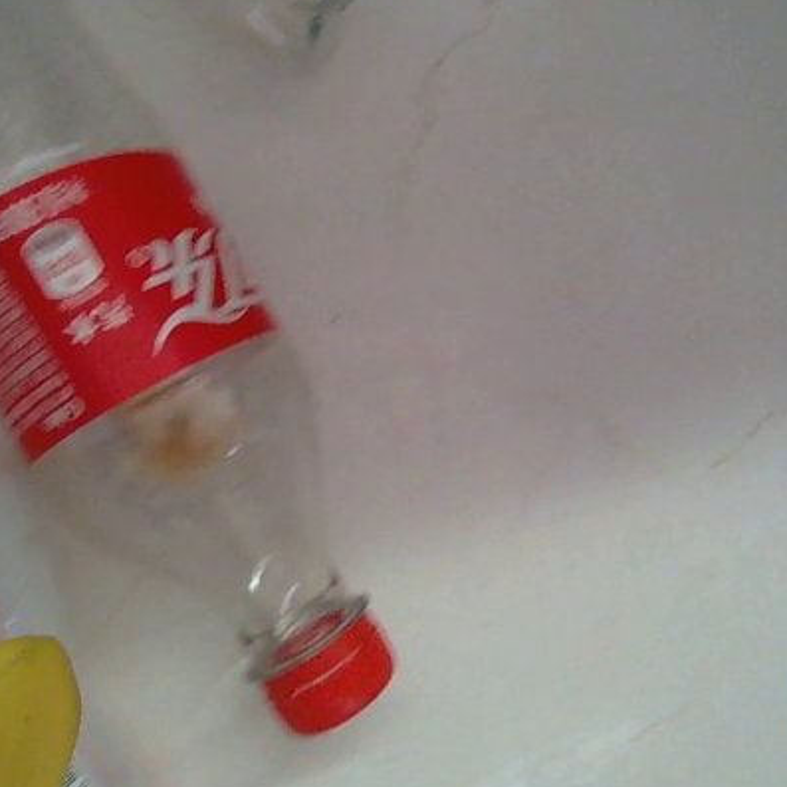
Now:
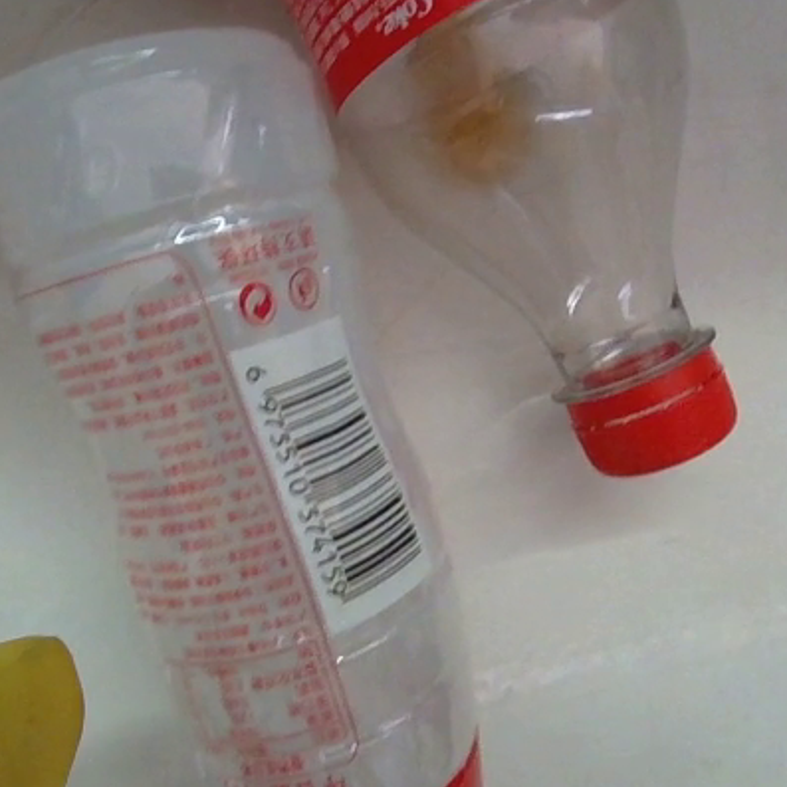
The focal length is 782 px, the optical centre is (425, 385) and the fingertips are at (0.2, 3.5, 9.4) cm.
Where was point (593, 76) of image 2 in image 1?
[235, 428]
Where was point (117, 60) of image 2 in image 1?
out of view
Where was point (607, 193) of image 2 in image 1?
[265, 504]
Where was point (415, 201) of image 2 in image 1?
[108, 530]
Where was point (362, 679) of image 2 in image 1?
out of view
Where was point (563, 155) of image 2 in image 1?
[224, 483]
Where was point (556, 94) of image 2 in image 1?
[207, 445]
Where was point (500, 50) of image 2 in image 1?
[152, 426]
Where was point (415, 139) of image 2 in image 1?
[97, 488]
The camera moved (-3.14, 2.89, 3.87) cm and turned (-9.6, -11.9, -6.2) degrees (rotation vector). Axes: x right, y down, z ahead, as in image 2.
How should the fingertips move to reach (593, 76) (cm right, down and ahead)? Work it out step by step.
Match in image 1: (235, 428)
Lens distortion: small
Corrected for the turn = (235, 428) rotated by (9.6, 11.9, 6.2) degrees = (404, 285)
Disparity in y = 285 - 76 = 209 px
Pixels from centre = 285 - 385 = -100 px
Depth = (focal length · move down - pixels from centre · move ahead) / disparity = (782 · 2.89 - (-100) · 3.87) / 209 = (2259.98 - (-387)) / 209 = 2646.98 / 209 = 12.7 cm
Right of the camera = (x - centre x) · depth / focal length = (593 - 425) · 12.7 / 782 = 2.7 cm
Down from the camera = (y - centre y) · depth / focal length = (76 - 385) · 12.7 / 782 = -5.0 cm
Offset = (right, down, depth) - fingertips = (2.7, -5.0, 12.7) - (0.2, 3.5, 9.4) = (2.5, -8.5, 3.3) cm
Is that point where the fingertips would close? no
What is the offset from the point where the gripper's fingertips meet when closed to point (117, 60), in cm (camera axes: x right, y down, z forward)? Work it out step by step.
Match in image 1: out of view, so can't triangulate
Depth ≈ 10.5 cm
Right of the camera = (x - centre x) · depth / focal length = (117 - 425) · 10.5 / 782 = -4.1 cm
Down from the camera = (y - centre y) · depth / focal length = (60 - 385) · 10.5 / 782 = -4.4 cm
Offset = (right, down, depth) - fingertips = (-4.1, -4.4, 10.5) - (0.2, 3.5, 9.4) = (-4.3, -7.9, 1.1) cm
Is that point where the fingertips would close? no
